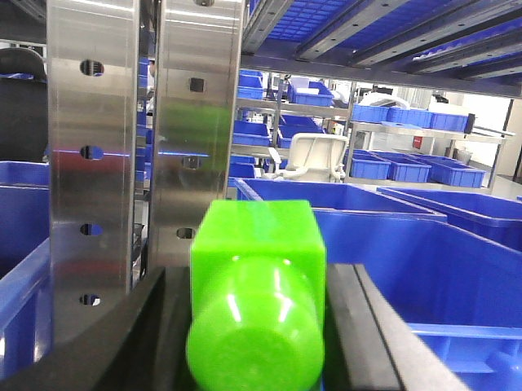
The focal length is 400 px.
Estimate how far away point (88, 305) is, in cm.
26.1
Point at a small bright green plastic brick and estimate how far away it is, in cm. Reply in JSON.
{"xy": [258, 264], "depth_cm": 9.2}
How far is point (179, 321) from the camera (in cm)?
10.1
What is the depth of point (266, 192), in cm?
112.1
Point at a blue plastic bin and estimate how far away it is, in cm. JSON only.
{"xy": [488, 220], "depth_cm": 78.1}
